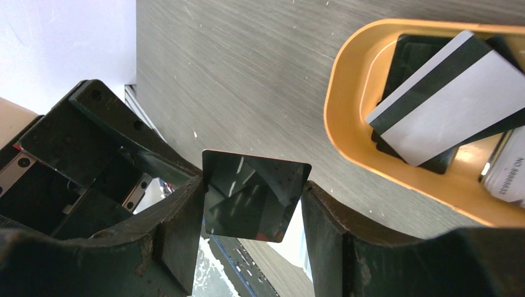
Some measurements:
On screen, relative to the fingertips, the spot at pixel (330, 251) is lower.
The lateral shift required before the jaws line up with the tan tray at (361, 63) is 3.4 inches right.
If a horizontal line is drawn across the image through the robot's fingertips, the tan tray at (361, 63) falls above it.
